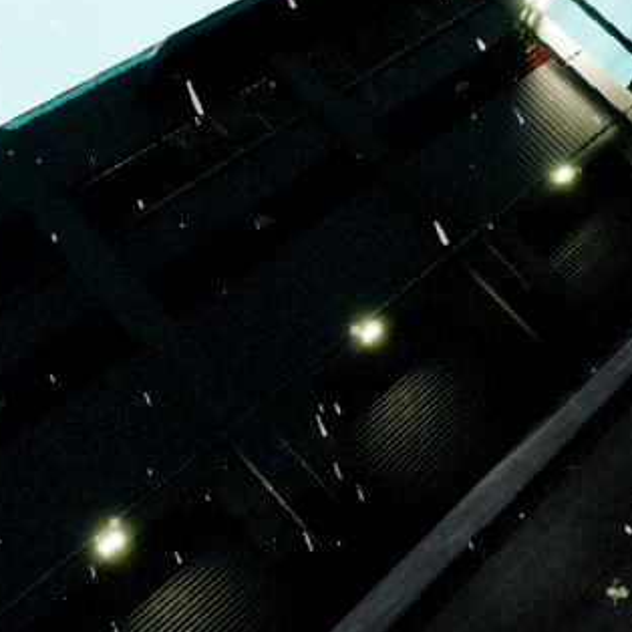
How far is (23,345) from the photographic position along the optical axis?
15671mm

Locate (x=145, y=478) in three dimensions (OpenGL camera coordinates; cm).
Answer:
(-385, -375, -1460)

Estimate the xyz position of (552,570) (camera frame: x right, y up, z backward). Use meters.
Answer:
(2.44, -2.63, -6.23)

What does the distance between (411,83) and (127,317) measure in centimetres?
1123

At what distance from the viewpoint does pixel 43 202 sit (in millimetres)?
17125

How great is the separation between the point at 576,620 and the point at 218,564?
1090 cm

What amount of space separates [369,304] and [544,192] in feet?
22.1

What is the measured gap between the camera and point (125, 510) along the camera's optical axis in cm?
1424

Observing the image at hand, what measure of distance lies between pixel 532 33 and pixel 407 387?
42.7 ft

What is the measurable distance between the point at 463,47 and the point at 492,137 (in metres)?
3.50

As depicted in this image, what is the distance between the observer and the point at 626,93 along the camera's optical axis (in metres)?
21.1

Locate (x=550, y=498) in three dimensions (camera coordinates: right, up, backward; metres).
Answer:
(3.47, -2.71, -9.07)

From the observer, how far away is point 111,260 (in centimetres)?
1663

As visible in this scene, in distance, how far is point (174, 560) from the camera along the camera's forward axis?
14179 millimetres

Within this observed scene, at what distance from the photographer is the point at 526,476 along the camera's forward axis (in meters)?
10.6

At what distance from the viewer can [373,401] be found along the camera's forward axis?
1629 centimetres

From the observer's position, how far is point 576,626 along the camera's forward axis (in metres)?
4.65

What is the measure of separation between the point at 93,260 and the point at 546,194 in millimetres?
12826
